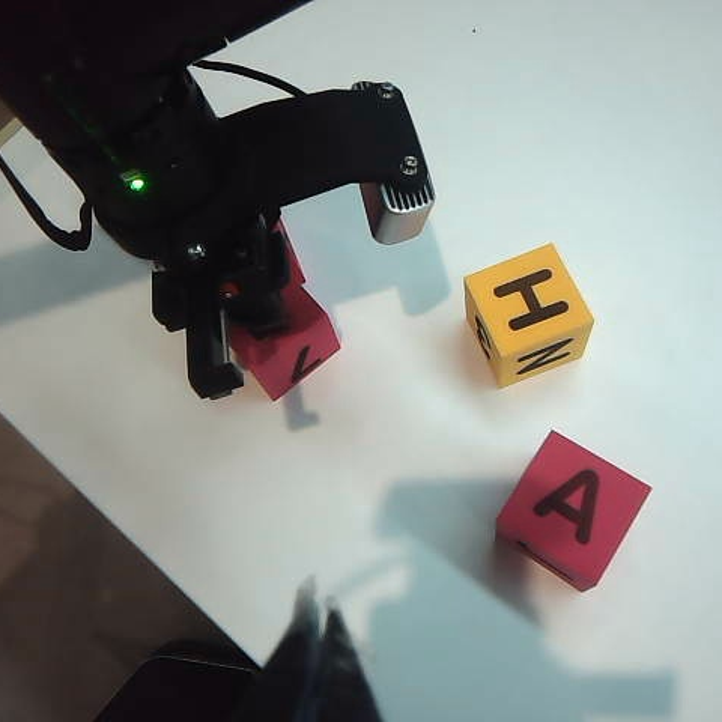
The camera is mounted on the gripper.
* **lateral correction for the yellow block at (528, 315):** right 3.0 inches
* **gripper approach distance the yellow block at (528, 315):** 9.7 inches
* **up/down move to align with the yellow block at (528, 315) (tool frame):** down 3.2 inches
